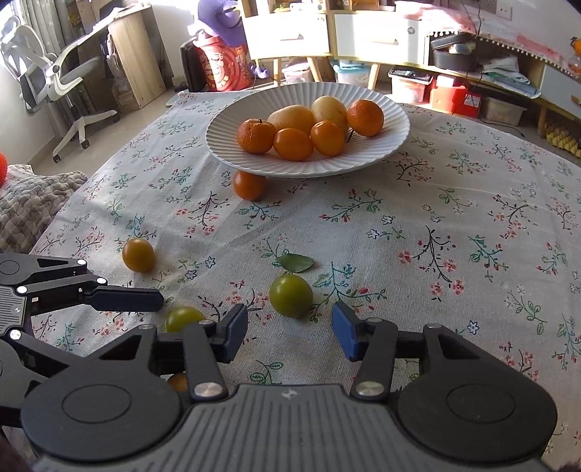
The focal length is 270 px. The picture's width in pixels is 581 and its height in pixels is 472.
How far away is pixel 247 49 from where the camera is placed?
1235 millimetres

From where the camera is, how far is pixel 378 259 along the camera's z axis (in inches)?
7.26

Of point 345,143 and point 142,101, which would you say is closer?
point 345,143

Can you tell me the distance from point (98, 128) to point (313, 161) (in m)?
1.95

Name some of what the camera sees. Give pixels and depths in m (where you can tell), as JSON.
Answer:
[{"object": "green fruit", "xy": [184, 318]}, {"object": "blanket", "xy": [29, 201]}, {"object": "green leaf", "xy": [295, 261], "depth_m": 0.198}, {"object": "floral tablecloth", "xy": [456, 201], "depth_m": 0.217}, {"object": "white ribbed plate", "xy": [386, 106]}, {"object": "small orange fruit", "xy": [177, 382]}]

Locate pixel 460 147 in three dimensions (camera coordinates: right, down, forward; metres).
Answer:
(0.202, -0.107, 0.268)

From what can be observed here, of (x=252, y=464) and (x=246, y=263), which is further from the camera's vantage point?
(x=246, y=263)

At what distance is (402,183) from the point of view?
0.23 metres

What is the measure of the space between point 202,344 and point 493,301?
187 mm

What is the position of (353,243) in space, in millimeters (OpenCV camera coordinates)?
(46, 6, 196)

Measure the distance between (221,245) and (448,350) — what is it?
181 mm

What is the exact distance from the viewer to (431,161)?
0.840 feet

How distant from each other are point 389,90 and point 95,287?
4.322ft

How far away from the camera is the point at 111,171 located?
12.73 inches

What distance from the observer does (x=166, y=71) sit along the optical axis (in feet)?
5.12

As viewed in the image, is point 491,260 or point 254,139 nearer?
point 491,260

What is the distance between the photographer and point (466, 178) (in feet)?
0.77

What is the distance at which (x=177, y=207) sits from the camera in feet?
0.84
